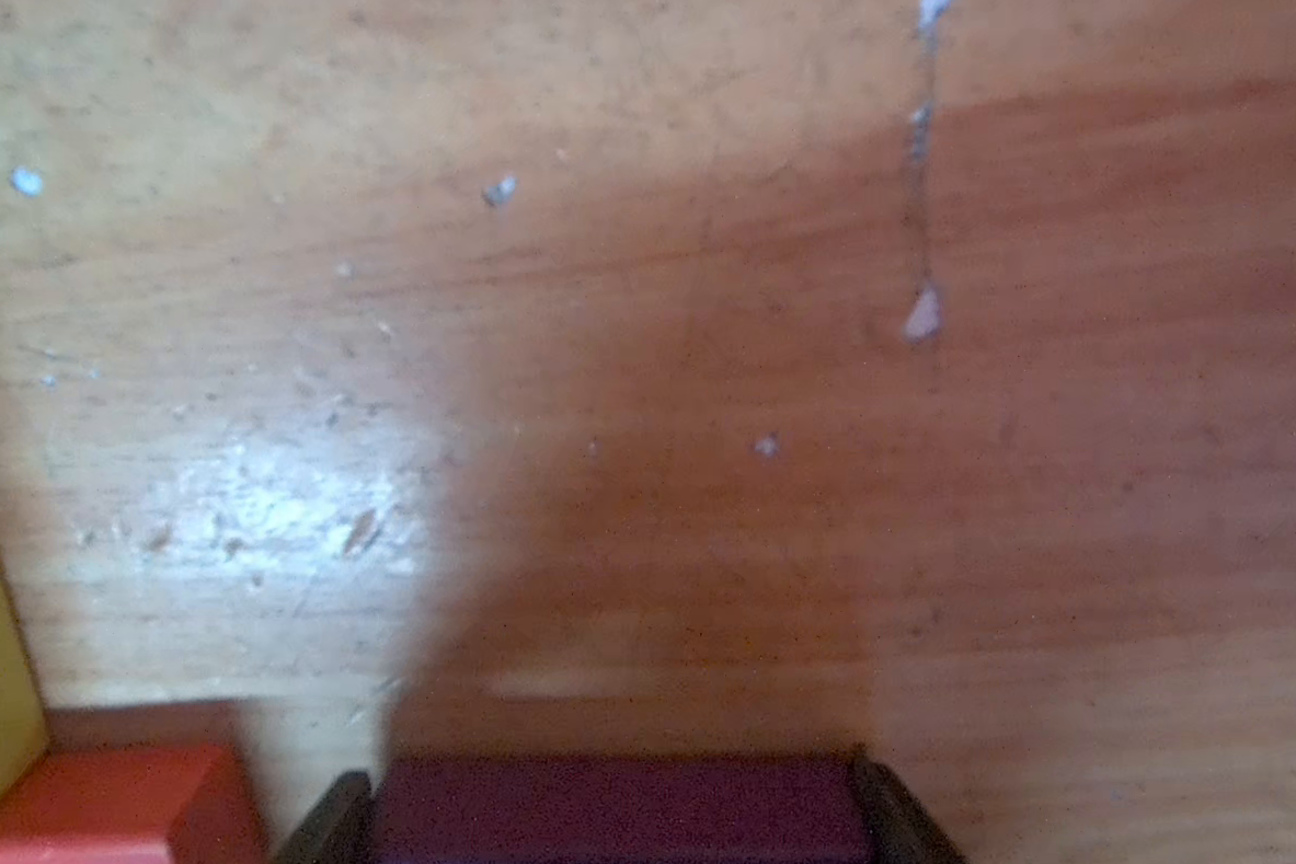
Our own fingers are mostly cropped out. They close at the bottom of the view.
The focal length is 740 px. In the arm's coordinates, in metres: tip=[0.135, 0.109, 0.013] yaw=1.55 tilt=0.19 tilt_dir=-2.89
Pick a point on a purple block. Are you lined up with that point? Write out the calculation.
Purple block: at (611, 818)
Spot straight below the gripper: (621, 811)
Gap right in the image ≈ -0.001 m
Gap up in the image ≈ 0.005 m
Image right, in the arm's axes = (cos(yaw), sin(yaw)) = (cos(1.55), sin(1.55)) = (0.021, 1.000)
Image up, in the arm's axes = (-sin(yaw), cos(yaw)) = (-1.000, 0.021)
Move = gap right × image right + gap up × image up = -0.001 × (0.021, 1.000) + 0.005 × (-1.000, 0.021) = (-0.005, -0.001) m
New position = tip + move = (0.135, 0.109) + (-0.005, -0.001) = (0.130, 0.108) m
Distance to move = √((-0.005)² + (-0.001)²) = 0.005 m
Lined up (within 0.02 m)? 0.005 < 0.02, so yes
